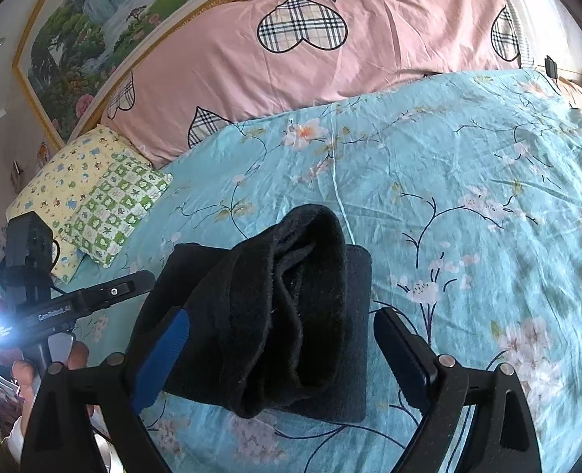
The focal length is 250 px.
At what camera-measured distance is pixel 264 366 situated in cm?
11.0

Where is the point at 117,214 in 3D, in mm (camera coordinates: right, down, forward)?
(-496, -65, 574)

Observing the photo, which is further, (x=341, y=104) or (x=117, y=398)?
(x=341, y=104)

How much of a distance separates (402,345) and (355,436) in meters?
0.088

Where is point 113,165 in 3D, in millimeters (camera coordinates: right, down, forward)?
(-575, -236, 621)

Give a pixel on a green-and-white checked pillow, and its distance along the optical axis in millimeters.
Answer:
(116, 209), 575 millimeters

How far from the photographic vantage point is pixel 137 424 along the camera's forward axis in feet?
0.126

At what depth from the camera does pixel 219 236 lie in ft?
1.239

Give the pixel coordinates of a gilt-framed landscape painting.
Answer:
(96, 45)

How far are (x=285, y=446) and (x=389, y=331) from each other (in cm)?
12.1

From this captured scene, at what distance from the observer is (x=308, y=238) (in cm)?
13.7

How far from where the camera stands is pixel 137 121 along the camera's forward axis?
618 millimetres

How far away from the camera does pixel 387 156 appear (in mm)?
313

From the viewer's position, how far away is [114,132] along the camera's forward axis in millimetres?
660

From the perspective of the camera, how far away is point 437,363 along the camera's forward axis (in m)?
0.067

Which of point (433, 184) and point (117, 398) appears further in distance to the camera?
point (433, 184)

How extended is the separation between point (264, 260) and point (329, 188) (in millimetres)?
238

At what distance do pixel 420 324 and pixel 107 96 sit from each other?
4.388 feet

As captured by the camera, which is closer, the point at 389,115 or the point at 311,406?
the point at 311,406
